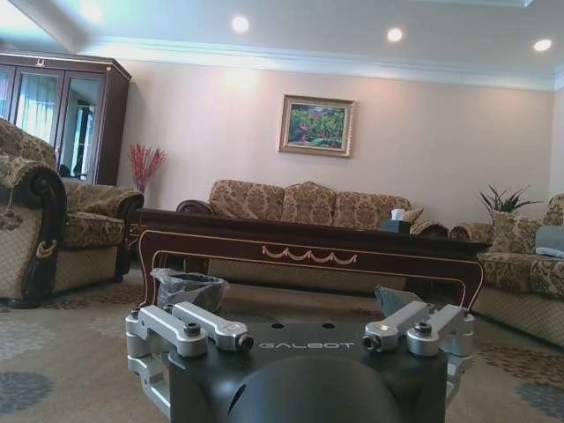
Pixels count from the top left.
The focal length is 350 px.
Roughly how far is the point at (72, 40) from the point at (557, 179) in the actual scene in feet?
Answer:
About 18.4 feet.
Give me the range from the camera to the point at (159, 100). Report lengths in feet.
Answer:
About 12.9 feet.
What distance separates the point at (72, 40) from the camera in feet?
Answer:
About 12.9 feet.
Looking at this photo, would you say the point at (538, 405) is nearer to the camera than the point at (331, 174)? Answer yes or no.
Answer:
Yes.
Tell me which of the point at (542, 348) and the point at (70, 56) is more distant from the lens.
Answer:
The point at (70, 56).
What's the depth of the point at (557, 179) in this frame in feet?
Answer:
About 11.9 feet.
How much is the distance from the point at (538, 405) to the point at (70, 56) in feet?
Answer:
About 14.6 feet.
